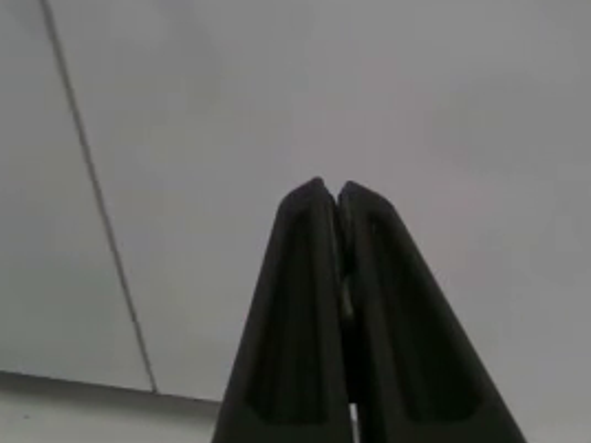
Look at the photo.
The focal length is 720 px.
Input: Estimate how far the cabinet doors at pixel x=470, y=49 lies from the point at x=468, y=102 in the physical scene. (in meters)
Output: 0.031 meters
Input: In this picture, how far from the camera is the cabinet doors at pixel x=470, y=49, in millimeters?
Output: 320 millimeters
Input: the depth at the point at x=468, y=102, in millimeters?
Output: 343 millimeters
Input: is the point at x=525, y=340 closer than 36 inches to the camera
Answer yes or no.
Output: yes
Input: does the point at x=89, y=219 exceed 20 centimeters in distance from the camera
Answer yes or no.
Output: yes
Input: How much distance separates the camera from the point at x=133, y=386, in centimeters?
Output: 64.5 centimeters
